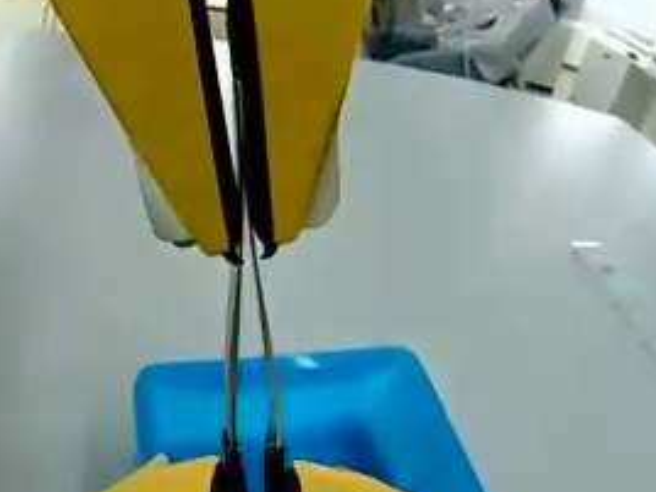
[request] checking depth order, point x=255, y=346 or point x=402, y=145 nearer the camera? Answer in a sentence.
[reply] Weighing point x=255, y=346 against point x=402, y=145 for camera distance, the nearer is point x=255, y=346.
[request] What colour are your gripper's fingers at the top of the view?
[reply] Yellow with black inner edges.
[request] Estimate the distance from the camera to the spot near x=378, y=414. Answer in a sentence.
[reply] Looking through the camera, the spot near x=378, y=414 is about 23.5 centimeters away.
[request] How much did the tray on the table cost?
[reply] Can't tell from the photo.
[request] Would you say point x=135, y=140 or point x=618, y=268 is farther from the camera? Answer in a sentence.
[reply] Of point x=135, y=140 and point x=618, y=268, the one with the larger depth is point x=618, y=268.
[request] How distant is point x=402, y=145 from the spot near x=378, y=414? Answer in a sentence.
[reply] The spot near x=378, y=414 and point x=402, y=145 sit about 36.0 centimeters from each other.
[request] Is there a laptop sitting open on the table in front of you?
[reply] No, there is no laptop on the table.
